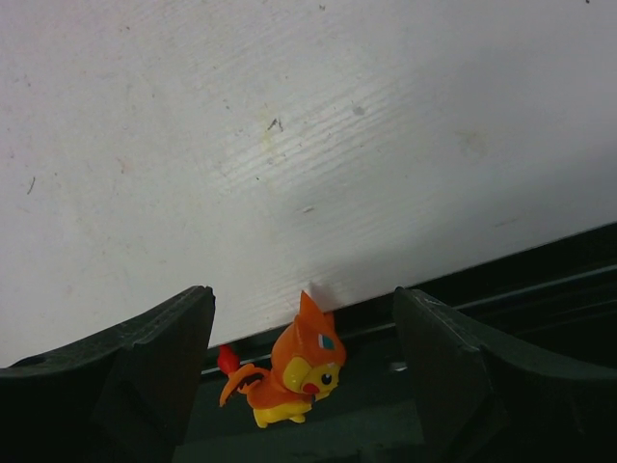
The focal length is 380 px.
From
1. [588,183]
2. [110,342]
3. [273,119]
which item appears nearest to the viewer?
[110,342]

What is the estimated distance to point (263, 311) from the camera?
0.22m

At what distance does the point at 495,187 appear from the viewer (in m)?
0.18

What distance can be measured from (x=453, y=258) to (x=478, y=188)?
0.116 feet

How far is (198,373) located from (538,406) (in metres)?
0.10

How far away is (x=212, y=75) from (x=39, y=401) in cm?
18.4

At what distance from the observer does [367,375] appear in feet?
0.68

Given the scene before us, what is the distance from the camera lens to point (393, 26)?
0.18m

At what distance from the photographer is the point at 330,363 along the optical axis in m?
0.18

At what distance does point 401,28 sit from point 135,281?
0.21 m

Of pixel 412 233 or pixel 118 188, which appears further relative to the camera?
pixel 118 188

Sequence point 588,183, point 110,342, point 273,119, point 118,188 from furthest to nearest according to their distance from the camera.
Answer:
point 118,188 > point 273,119 > point 588,183 > point 110,342

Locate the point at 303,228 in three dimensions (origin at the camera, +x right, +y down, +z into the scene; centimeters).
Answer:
(-0.2, -0.1, 20.5)

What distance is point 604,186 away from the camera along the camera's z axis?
165 mm

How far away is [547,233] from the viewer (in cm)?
17.4

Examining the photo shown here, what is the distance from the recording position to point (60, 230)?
25.2 cm

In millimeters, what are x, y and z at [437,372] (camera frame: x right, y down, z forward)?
(38, 41, 109)

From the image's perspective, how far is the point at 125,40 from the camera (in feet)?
0.71

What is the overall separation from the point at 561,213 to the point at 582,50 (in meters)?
0.07

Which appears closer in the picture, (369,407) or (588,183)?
(588,183)

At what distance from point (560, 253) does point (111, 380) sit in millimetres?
185

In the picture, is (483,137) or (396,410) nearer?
(483,137)

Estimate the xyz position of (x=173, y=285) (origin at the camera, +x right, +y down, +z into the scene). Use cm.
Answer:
(-8.3, 3.4, 23.4)
